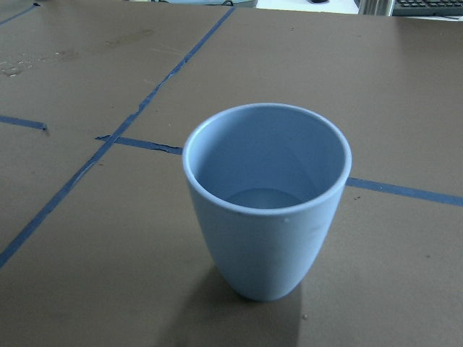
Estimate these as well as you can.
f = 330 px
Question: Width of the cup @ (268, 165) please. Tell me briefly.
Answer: Looks like 76 mm.

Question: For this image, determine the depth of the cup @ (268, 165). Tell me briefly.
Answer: About 208 mm from the camera.

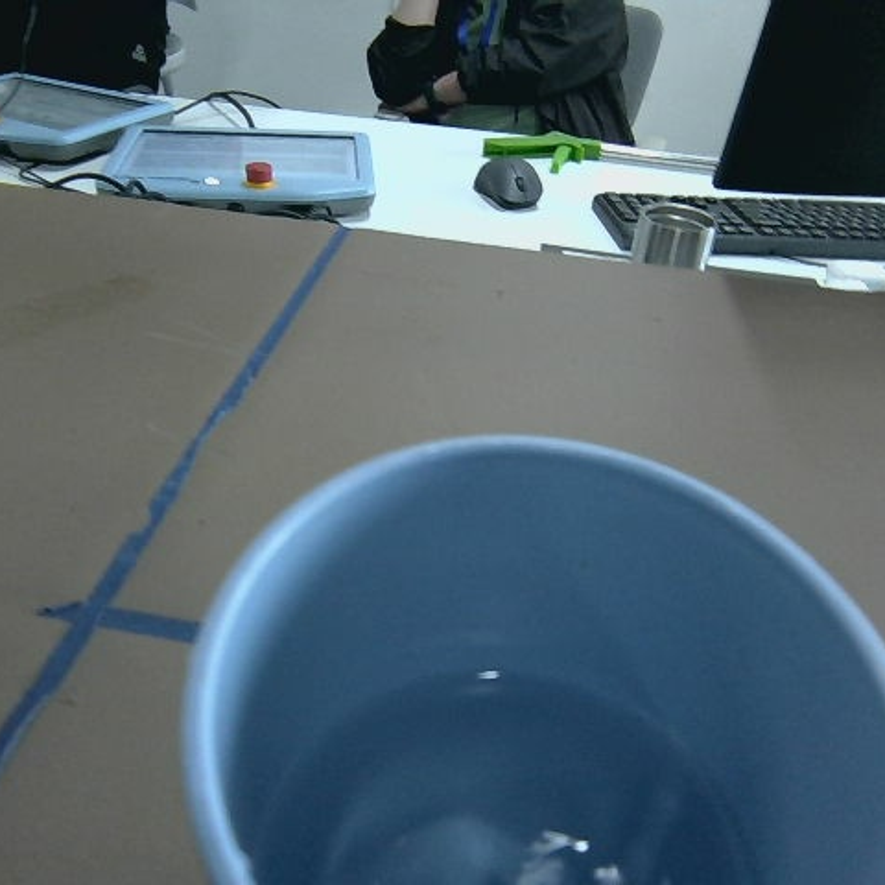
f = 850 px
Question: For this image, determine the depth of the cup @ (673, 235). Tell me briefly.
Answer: About 631 mm from the camera.

